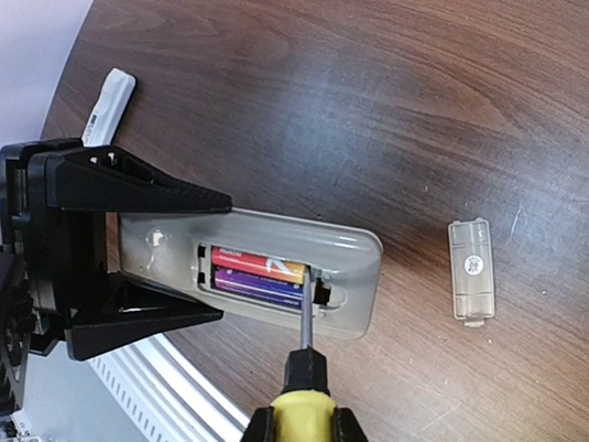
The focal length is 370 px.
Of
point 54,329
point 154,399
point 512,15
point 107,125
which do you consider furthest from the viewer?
point 107,125

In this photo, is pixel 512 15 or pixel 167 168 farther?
pixel 167 168

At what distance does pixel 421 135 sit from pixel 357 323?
0.423 feet

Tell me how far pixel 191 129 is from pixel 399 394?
0.270 meters

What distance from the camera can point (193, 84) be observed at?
0.324 meters

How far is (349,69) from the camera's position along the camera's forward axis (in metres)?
0.245

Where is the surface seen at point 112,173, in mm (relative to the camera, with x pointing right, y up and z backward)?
(-73, 19, -138)

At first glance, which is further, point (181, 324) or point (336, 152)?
point (336, 152)

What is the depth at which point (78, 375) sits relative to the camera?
1.336 ft

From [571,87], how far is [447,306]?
0.154 m

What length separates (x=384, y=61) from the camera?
232 millimetres

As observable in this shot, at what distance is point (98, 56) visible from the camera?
1.417 feet

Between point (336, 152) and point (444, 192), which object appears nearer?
point (444, 192)

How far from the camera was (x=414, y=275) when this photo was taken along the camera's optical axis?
0.216 metres

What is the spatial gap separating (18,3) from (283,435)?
2.218ft

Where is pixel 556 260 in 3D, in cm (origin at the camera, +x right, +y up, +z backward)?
(14.7, -2.2, -17.3)

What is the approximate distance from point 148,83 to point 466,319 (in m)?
0.367

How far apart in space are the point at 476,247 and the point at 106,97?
0.389m

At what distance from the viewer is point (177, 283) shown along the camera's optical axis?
170mm

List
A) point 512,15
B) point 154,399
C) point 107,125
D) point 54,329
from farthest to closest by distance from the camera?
point 107,125
point 154,399
point 512,15
point 54,329

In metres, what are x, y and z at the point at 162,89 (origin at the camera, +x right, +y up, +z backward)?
(-0.133, 0.132, -0.346)

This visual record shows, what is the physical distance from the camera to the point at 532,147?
18.3cm

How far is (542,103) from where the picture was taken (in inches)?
7.09
